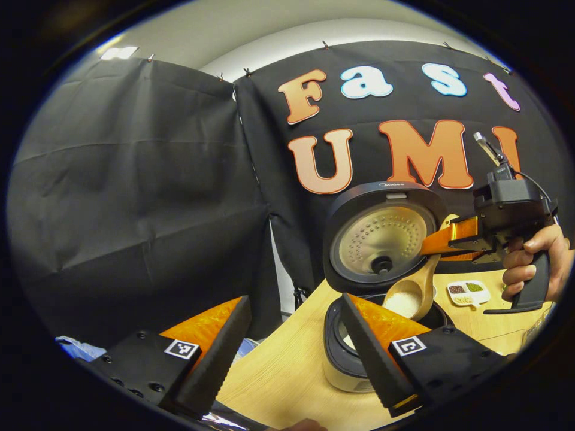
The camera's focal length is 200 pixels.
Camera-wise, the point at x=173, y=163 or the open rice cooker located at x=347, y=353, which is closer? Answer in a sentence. Measured from the camera, the closer of the point at x=173, y=163 and the open rice cooker located at x=347, y=353 is the open rice cooker located at x=347, y=353.
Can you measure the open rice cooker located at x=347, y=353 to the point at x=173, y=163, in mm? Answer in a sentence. The vector from the open rice cooker located at x=347, y=353 to the point at x=173, y=163 has a length of 808 mm.
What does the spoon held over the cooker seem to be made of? The spoon seems to be made of wood.
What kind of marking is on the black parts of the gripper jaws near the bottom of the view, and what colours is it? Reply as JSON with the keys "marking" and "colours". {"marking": "square fiducial marker", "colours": ["black", "white"]}
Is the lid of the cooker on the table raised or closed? The lid is raised, so the cooker is open.
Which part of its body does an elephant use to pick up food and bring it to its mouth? An elephant uses its trunk to pick up food.
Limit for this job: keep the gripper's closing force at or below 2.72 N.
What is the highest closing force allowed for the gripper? 2.72 N
